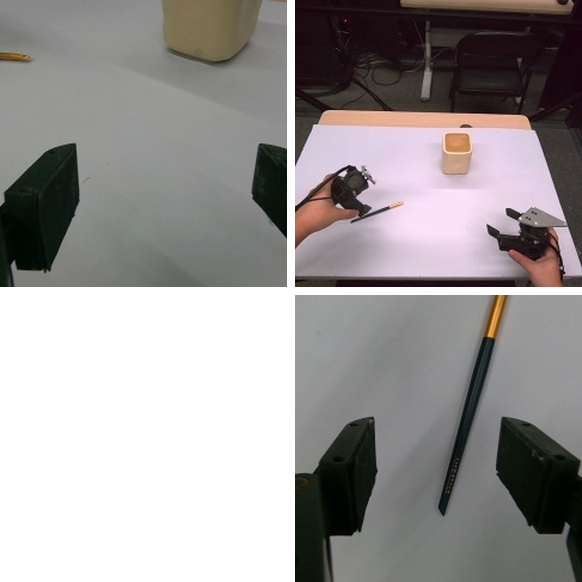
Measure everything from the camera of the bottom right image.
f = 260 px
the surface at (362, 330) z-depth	16 cm
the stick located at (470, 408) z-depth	16 cm
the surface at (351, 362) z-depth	16 cm
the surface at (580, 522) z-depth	7 cm
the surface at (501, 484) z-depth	16 cm
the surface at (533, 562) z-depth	16 cm
